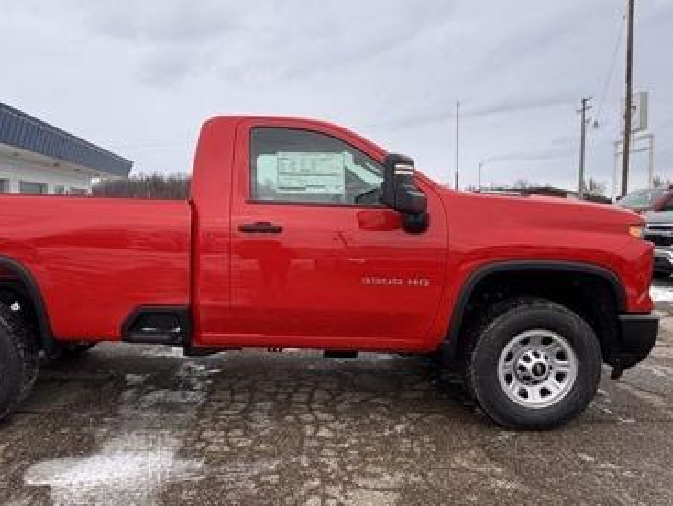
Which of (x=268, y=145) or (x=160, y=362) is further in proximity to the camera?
(x=160, y=362)

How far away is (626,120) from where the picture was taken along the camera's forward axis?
2495 centimetres

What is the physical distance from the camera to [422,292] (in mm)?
3686

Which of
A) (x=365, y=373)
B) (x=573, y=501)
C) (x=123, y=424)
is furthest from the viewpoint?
(x=365, y=373)

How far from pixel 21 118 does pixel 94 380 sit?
12348 mm

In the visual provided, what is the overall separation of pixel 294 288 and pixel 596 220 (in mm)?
2015

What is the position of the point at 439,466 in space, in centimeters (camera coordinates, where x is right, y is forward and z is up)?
(57, 330, -122)

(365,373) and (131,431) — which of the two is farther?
(365,373)

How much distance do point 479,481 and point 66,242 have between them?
279cm

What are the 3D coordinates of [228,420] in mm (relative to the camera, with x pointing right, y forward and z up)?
(-752, 3788, -1149)

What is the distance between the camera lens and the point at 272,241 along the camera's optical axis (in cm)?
352

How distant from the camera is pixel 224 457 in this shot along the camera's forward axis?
3245 mm

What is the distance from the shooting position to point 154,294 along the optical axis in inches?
137

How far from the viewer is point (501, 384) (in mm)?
3808

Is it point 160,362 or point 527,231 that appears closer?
point 527,231

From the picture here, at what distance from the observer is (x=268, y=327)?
12.0ft

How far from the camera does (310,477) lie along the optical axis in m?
3.06

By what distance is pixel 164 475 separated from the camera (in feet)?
9.80

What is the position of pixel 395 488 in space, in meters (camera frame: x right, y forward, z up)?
(0.29, 3.02, -1.24)

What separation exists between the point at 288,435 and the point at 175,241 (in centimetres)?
144

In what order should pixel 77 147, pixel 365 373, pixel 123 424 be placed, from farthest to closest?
pixel 77 147 → pixel 365 373 → pixel 123 424

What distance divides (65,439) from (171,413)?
29.2 inches

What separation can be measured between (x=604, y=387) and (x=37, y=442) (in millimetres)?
4360
